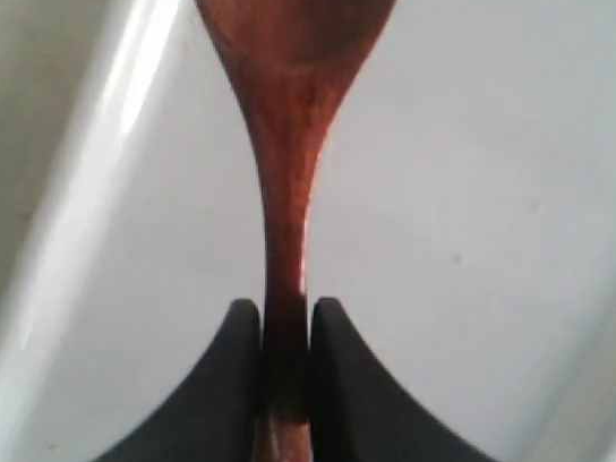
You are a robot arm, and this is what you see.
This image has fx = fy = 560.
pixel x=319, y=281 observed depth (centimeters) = 18.2
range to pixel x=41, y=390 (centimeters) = 18.2
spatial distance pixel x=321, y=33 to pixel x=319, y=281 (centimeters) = 10.0
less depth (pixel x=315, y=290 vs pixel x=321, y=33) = pixel x=321, y=33
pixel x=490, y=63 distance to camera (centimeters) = 17.2
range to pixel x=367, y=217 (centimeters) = 17.9
